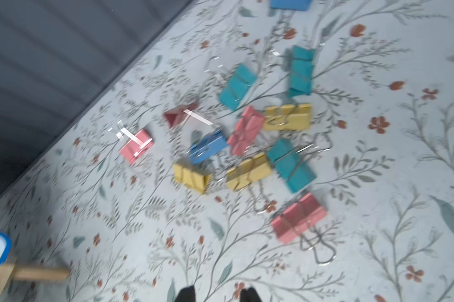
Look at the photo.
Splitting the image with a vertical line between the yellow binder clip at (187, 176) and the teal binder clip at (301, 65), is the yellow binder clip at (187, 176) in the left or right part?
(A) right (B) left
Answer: B
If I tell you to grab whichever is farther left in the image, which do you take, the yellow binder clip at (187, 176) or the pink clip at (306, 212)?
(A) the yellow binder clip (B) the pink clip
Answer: A
